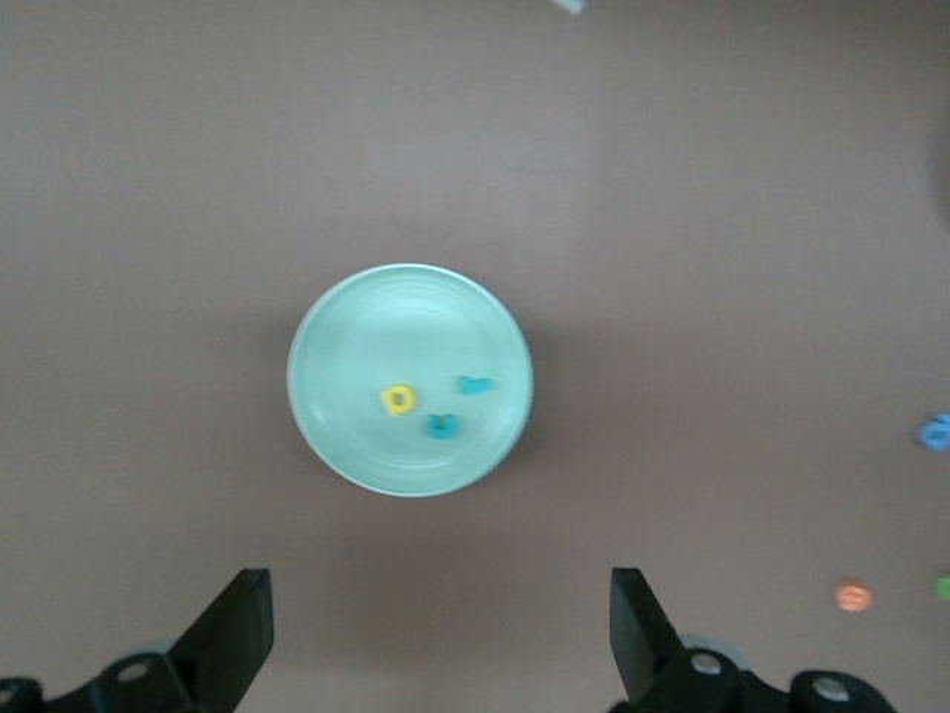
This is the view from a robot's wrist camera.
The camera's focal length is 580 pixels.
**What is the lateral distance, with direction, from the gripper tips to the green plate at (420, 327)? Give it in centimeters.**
4.0 cm to the left

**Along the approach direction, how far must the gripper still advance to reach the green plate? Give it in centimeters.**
Approx. 32.8 cm

